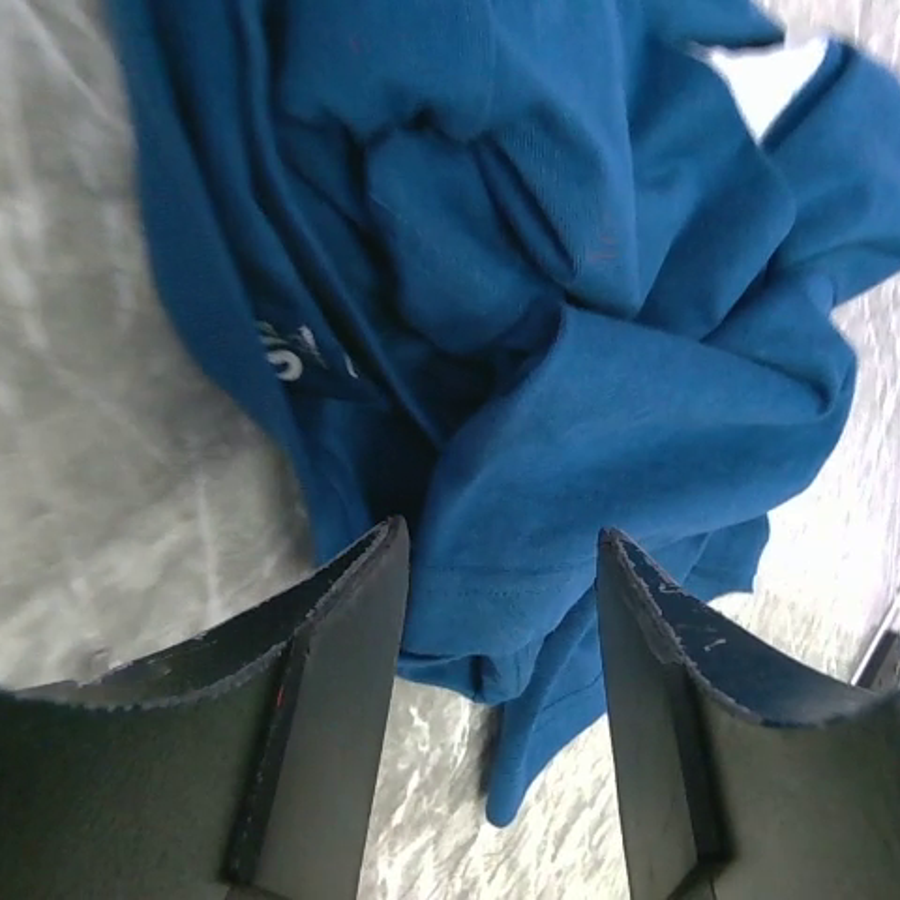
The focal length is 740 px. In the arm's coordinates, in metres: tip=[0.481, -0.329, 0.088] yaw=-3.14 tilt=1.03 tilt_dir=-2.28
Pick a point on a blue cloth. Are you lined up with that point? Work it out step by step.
Blue cloth: at (488, 248)
Where the gripper would land, going straight down: (355, 498)
Gap right in the picture ≈ 0.019 m
Gap up in the picture ≈ 0.061 m
Picture right, in the arm's axes = (cos(yaw), sin(yaw)) = (cos(-3.14), sin(-3.14)) = (-1.000, -0.002)
Picture up, in the arm's axes = (-sin(yaw), cos(yaw)) = (0.002, -1.000)
Move = gap right × picture right + gap up × picture up = 0.019 × (-1.000, -0.002) + 0.061 × (0.002, -1.000) = (-0.019, -0.061) m
Target = tip + move = (0.481, -0.329) + (-0.019, -0.061) = (0.462, -0.390) m
Distance to move = √((-0.019)² + (-0.061)²) = 0.064 m
Lined up (within 0.02 m)? 0.064 ≥ 0.02, so no
